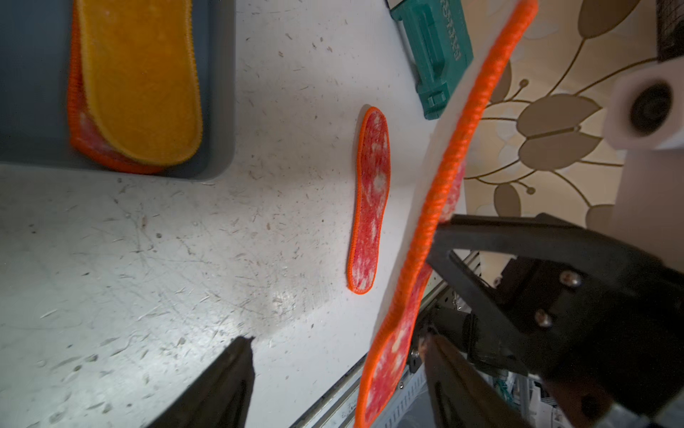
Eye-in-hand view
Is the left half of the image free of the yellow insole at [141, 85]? No.
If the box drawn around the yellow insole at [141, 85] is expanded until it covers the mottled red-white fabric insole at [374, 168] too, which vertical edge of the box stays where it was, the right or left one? Left.
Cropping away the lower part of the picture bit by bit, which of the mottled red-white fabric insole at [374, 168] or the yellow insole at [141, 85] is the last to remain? The yellow insole.
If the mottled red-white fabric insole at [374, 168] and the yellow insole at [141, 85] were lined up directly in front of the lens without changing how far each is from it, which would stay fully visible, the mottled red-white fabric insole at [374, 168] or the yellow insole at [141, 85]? The yellow insole.
